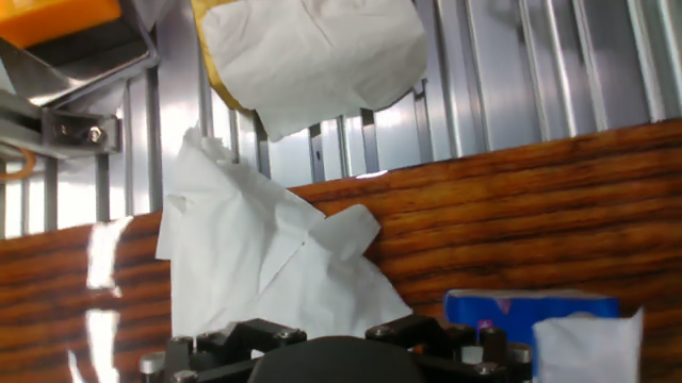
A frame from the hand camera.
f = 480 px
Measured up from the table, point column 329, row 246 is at 29 millimeters.
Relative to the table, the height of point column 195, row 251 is 21 millimeters.
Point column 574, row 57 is 0 millimeters above the table.
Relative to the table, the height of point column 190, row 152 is 41 millimeters.
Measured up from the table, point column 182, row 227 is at 19 millimeters.
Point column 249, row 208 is 32 millimeters above the table.
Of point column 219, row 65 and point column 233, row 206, point column 219, row 65 is higher.
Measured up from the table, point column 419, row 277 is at 0 millimeters.
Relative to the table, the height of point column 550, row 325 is 48 millimeters.
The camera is 337 millimeters above the table.
